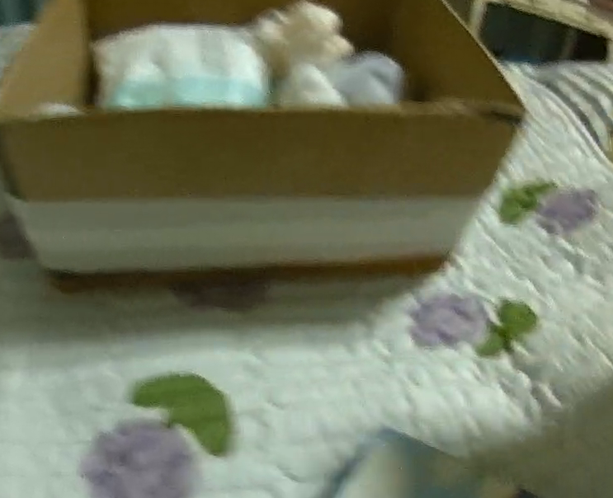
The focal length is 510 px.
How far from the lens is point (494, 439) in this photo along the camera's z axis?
19.2 centimetres

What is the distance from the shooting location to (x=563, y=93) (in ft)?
1.20

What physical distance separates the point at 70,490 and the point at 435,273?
0.702ft

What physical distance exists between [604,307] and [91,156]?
241mm

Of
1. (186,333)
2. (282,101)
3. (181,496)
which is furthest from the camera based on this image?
(282,101)

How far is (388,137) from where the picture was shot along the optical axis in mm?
195

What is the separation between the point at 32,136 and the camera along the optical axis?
16.6 cm

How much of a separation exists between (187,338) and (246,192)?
0.243 ft

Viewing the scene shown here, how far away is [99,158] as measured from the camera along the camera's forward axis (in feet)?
0.59

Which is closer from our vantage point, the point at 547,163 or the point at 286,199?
the point at 286,199

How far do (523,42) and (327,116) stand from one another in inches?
93.12

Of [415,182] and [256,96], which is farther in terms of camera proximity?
[256,96]

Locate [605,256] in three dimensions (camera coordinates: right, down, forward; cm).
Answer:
(17.0, -0.5, 25.6)

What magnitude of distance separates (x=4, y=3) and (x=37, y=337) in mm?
2195

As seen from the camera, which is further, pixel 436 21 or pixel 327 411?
pixel 436 21

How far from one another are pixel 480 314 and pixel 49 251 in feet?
0.71

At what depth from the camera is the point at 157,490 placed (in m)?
0.17

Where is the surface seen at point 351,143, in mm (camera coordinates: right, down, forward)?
(17, -41, 195)

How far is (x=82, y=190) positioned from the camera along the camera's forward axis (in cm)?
18.9

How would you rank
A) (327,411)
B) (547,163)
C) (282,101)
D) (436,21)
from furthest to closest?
(547,163) > (436,21) > (282,101) > (327,411)

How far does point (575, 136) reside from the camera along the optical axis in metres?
0.33

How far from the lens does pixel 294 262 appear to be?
0.25 m

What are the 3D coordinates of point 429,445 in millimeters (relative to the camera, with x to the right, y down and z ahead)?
(51, 77, 189)
